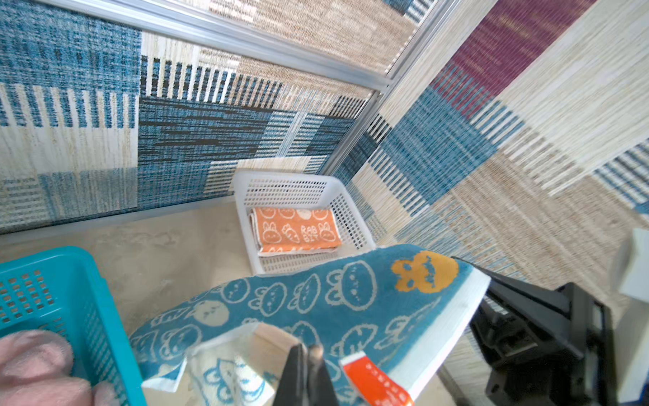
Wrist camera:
- Point (395, 42): how much farther than point (479, 326)?
1: 10.7 cm 2: 34.4 cm 3: 6.0 cm 4: 19.2 cm
- 2
- Point (396, 48): how much farther than point (165, 85)?
1: 23.5 cm 2: 41.2 cm
- 1
- Point (416, 165): how much farther than point (175, 242)?
1: 39.8 cm 2: 26.6 cm 3: 17.8 cm
- 3
- Please report the distance between the lens and point (417, 243).
1: 260.5 cm 2: 70.2 cm 3: 135.2 cm
- 2
- Next, the distance between point (396, 48) and point (416, 165).
1: 172.7 cm 2: 50.7 cm 3: 27.4 cm 4: 93.5 cm
- 3
